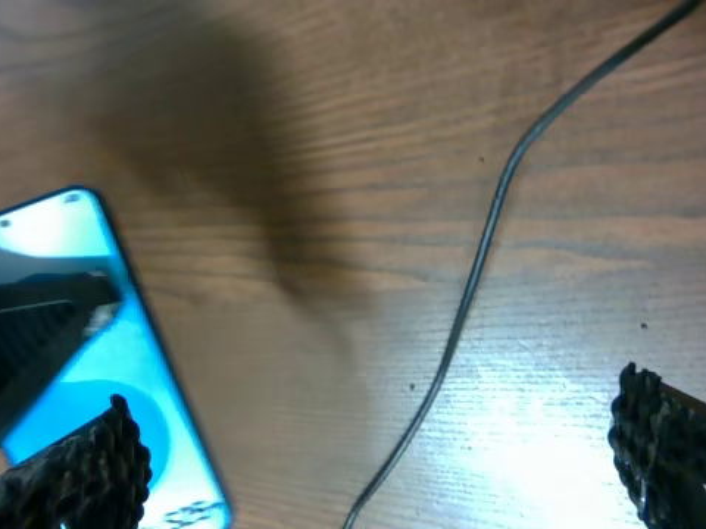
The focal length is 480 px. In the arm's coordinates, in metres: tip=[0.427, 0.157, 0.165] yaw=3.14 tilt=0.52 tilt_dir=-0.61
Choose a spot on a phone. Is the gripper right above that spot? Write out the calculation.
Phone: at (47, 237)
Spot straight below the gripper: (503, 286)
Gap right in the picture ≈ -0.151 m
Gap up in the picture ≈ 0.031 m
Picture right, in the arm's axes = (cos(yaw), sin(yaw)) = (cos(3.14), sin(3.14)) = (-1.000, 0.002)
Picture up, in the arm's axes = (-sin(yaw), cos(yaw)) = (-0.002, -1.000)
Move = gap right * picture right + gap up * picture up = -0.151 * (-1.000, 0.002) + 0.031 * (-0.002, -1.000) = (0.151, -0.031) m
New position = tip + move = (0.427, 0.157) + (0.151, -0.031) = (0.578, 0.126) m
Distance to move = sqrt(0.151^2 + (-0.031)^2) = 0.154 m
Lined up (within 0.02 m)? 0.154 >= 0.02, so no
